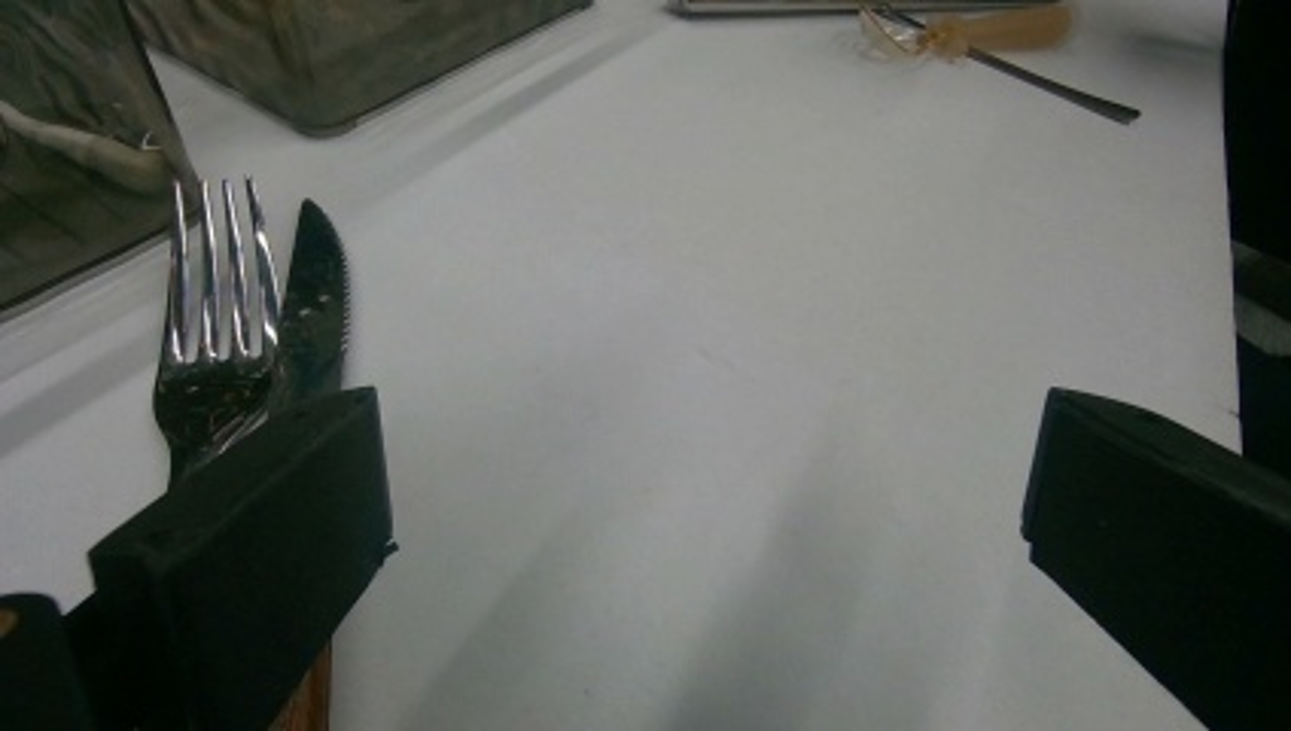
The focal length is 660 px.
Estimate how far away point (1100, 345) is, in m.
0.196
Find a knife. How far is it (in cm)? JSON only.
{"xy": [312, 324], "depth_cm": 15.3}
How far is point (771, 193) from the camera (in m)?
0.217
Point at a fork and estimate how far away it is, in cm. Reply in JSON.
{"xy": [217, 370], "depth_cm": 14.3}
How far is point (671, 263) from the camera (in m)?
0.189
